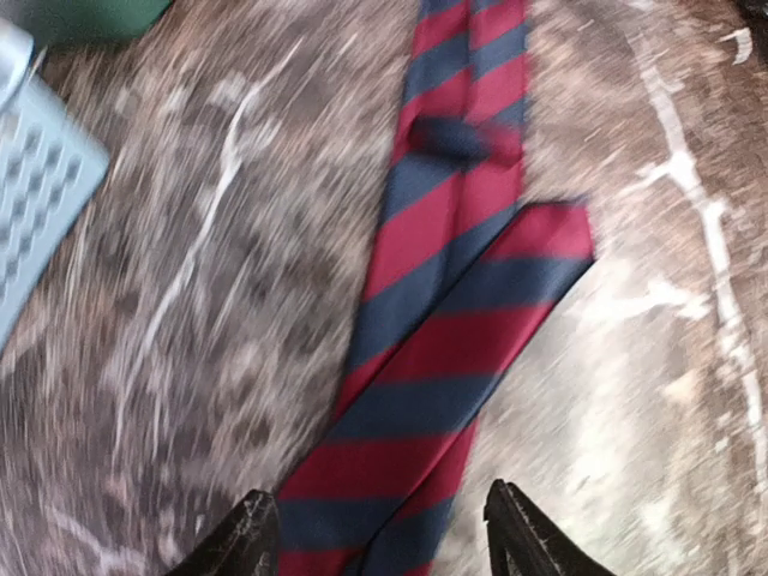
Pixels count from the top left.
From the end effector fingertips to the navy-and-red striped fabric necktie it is 8.8 cm.
